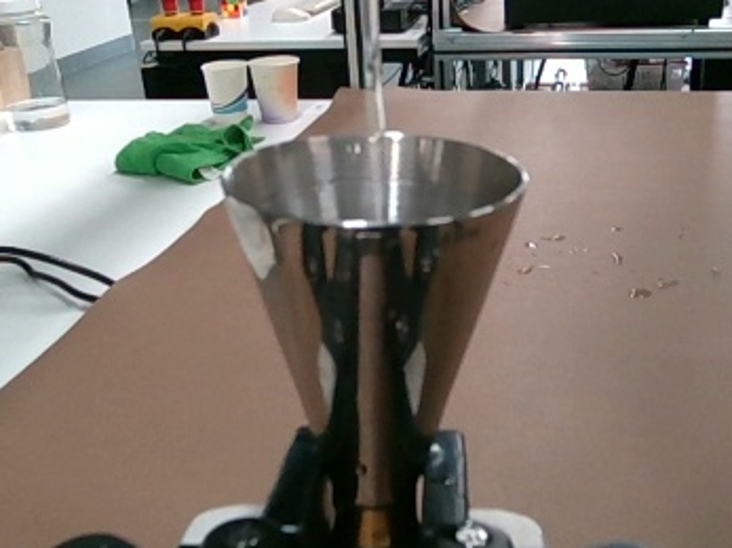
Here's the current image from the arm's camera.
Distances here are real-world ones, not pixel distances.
Calculate the distance from the spot at pixel (410, 279) to the spot at pixel (262, 405). ~422 mm
Is the spot at pixel (410, 279) or the spot at pixel (262, 405) the nearer one? The spot at pixel (410, 279), by the look of it.
What's the camera's distance to the spot at pixel (359, 359)? Roughly 122 mm from the viewpoint.
